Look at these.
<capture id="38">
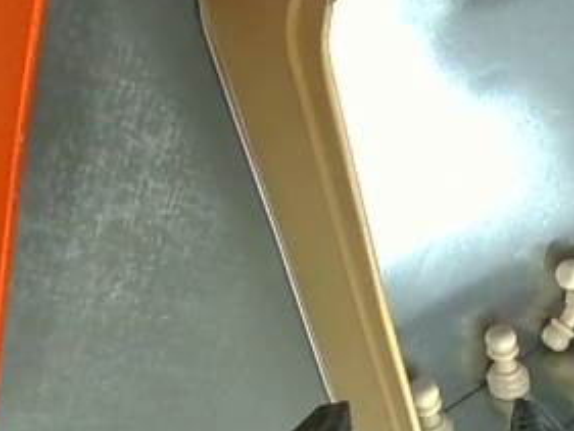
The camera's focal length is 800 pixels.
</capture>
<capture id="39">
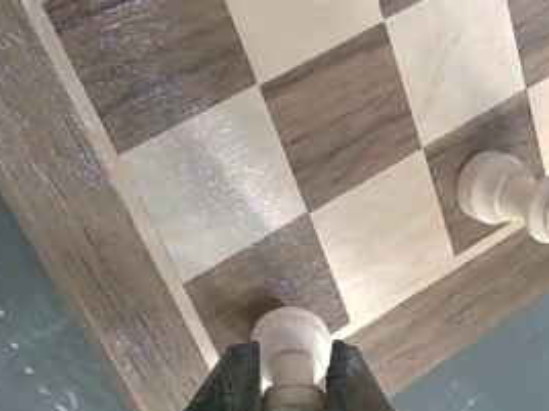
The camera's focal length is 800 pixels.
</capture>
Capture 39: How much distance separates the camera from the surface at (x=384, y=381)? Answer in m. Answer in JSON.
{"result_m": 0.192}
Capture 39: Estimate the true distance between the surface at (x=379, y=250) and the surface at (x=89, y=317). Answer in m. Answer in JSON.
{"result_m": 0.066}
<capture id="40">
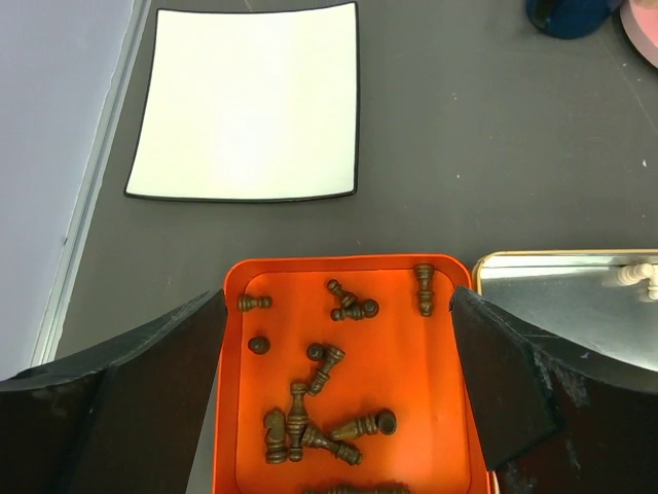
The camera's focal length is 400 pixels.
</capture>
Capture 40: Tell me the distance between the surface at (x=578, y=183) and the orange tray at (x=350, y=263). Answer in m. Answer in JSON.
{"result_m": 0.225}
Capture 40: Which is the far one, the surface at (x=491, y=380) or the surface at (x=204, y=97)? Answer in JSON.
{"result": "surface at (x=204, y=97)"}
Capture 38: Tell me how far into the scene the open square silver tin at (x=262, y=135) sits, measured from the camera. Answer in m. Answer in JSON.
{"result_m": 0.205}
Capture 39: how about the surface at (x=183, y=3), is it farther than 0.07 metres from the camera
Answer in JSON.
{"result": true}
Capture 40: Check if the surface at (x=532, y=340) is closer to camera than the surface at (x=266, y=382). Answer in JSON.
{"result": true}
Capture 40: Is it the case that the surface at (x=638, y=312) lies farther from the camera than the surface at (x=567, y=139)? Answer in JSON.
{"result": false}
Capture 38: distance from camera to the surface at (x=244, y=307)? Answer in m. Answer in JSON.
{"result_m": 0.239}
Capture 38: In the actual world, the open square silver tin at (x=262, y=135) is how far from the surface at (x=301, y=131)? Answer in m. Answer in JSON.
{"result_m": 0.027}
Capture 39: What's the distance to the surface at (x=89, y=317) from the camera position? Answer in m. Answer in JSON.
{"result_m": 0.156}
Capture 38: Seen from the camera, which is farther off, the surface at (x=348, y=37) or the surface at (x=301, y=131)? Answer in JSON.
{"result": "surface at (x=348, y=37)"}
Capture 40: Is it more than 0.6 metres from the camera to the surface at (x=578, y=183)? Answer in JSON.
{"result": false}
